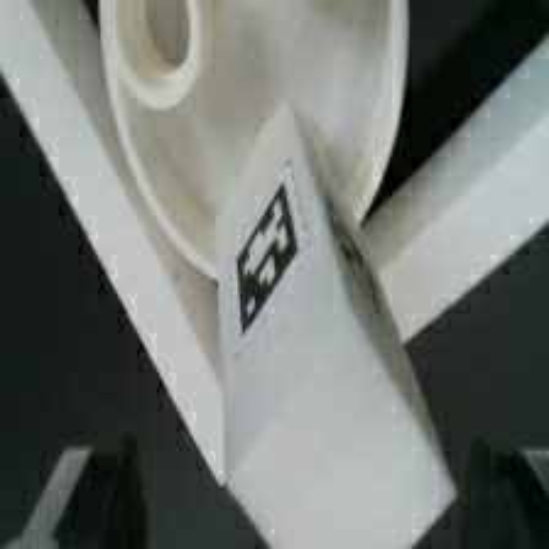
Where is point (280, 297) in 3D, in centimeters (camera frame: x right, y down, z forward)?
(0.1, 0.4, 8.8)

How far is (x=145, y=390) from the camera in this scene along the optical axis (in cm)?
20.3

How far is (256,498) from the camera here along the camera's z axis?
81 mm

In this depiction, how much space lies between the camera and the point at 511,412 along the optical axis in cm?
18.8

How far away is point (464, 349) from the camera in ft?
0.596

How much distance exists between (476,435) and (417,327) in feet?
0.243

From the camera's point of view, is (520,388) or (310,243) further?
(520,388)

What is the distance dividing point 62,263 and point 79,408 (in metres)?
0.049

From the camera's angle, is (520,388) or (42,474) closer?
(520,388)

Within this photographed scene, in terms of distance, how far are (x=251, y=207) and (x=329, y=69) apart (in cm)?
5.3

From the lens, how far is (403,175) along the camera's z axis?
16.3cm

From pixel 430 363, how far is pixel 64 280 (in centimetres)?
17.8

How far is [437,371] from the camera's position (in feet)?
0.610

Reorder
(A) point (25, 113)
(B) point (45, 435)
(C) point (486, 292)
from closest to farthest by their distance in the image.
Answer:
(A) point (25, 113) < (C) point (486, 292) < (B) point (45, 435)

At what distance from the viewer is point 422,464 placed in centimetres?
7.7

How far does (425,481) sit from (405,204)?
87mm

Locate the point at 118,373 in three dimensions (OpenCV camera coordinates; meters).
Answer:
(-0.083, 0.030, 0.202)

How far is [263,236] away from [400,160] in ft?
0.270

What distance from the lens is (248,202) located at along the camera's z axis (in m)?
0.118

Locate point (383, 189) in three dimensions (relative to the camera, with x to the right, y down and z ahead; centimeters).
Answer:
(4.5, -1.9, 16.5)

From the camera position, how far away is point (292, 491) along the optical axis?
8.0 cm

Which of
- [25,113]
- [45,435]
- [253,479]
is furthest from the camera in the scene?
[45,435]
